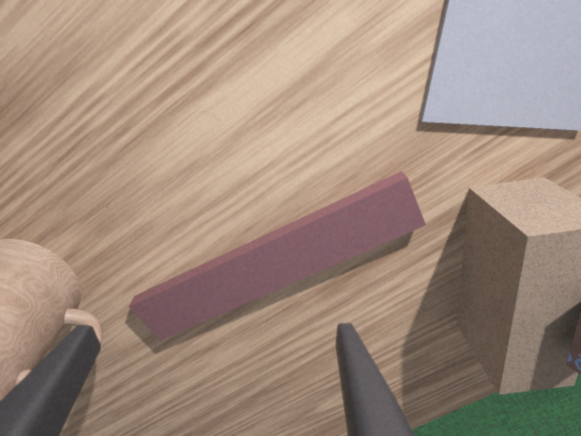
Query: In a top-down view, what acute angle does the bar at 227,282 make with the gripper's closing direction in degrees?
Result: 27
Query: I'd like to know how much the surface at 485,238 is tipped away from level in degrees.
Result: 90
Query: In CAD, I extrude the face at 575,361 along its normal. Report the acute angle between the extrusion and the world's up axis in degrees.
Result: 61
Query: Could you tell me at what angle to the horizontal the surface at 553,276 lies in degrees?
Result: 0
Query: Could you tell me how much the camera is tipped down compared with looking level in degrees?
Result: 63
